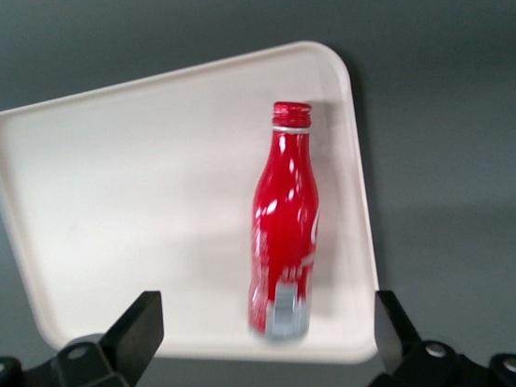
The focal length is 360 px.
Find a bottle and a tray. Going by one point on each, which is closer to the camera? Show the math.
Bottle: pixel (286, 199), depth ~ 26.4 cm
Tray: pixel (125, 182), depth ~ 34.1 cm
Compare the depths: 26.4 < 34.1
Answer: bottle
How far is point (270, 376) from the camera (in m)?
0.338
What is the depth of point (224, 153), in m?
0.311
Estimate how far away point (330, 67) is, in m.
0.278
